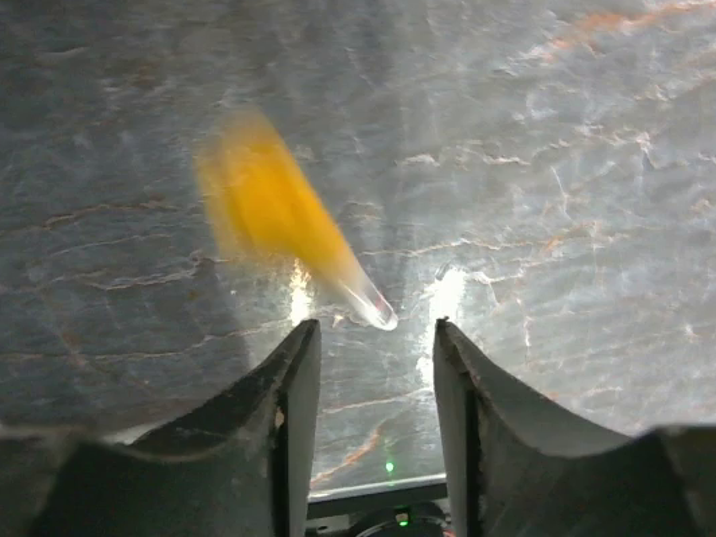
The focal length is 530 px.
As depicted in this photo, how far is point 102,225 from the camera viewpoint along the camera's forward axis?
0.578 feet

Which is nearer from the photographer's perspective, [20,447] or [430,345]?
[20,447]

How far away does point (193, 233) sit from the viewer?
0.184 m

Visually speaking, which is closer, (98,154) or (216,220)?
(98,154)

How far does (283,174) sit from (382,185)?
35mm

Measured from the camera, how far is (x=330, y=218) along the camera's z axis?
19.1 cm

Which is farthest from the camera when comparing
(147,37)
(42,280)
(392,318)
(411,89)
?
(392,318)

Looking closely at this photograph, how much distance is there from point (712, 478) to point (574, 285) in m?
0.222

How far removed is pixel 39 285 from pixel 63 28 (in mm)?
92

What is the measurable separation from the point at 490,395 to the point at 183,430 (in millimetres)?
50

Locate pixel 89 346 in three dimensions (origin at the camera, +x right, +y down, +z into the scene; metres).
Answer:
(-0.106, 0.031, 0.211)

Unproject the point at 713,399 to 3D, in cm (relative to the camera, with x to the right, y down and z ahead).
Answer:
(24.4, 9.0, 34.5)

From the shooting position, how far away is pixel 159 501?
48mm

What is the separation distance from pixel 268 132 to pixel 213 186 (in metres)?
0.026

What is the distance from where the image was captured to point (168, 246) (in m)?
0.187

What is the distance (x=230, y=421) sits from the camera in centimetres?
8.2

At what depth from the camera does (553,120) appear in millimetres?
179

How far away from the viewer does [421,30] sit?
0.152m

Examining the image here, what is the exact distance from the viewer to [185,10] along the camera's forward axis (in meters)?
0.138

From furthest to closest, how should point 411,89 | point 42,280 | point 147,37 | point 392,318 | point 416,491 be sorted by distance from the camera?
1. point 416,491
2. point 392,318
3. point 42,280
4. point 411,89
5. point 147,37

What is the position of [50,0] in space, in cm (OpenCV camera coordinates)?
(-7.6, -6.6, 13.2)

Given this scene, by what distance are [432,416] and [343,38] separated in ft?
0.689

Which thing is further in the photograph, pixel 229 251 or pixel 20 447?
pixel 229 251
